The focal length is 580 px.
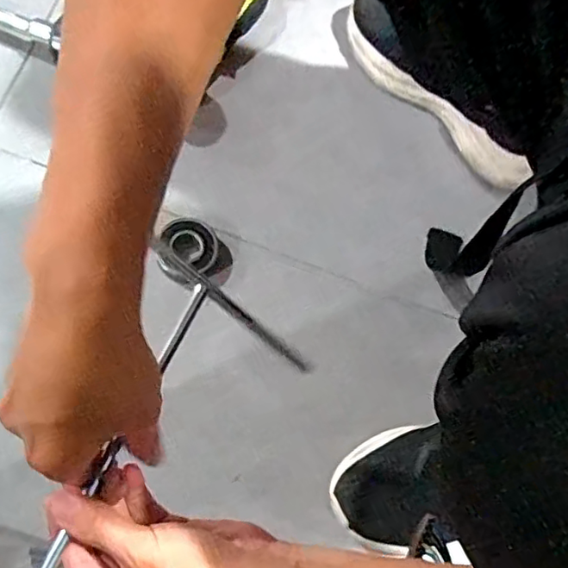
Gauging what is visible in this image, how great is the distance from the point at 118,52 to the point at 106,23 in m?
0.010

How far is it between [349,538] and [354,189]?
1.099ft

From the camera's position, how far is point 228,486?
0.479 m

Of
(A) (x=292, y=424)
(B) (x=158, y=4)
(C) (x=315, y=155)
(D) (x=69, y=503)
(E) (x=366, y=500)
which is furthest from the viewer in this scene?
(C) (x=315, y=155)

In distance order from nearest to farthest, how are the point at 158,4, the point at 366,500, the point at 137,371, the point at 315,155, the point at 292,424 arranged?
the point at 158,4 → the point at 137,371 → the point at 366,500 → the point at 292,424 → the point at 315,155

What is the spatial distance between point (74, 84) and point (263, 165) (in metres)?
0.408

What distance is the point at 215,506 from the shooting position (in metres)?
0.468

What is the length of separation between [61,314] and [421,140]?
0.511m

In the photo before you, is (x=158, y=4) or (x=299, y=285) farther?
(x=299, y=285)

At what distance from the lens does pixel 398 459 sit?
0.469m

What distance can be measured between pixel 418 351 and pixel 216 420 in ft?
0.626

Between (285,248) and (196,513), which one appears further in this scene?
(285,248)

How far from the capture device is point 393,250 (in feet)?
1.938

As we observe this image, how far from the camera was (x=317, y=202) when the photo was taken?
60.3 centimetres

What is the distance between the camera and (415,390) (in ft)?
1.719

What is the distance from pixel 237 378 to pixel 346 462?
121 mm

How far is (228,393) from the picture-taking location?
0.514 metres

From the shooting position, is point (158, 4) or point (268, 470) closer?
point (158, 4)

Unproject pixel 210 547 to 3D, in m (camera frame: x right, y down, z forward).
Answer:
(-0.034, 0.127, 0.260)

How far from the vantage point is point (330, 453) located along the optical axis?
0.503 metres

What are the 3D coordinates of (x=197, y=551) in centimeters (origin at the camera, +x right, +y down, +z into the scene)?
(-4.0, 12.7, 25.6)

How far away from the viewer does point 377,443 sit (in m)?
0.501

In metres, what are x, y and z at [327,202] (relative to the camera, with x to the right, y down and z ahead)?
(0.040, -0.077, 0.604)
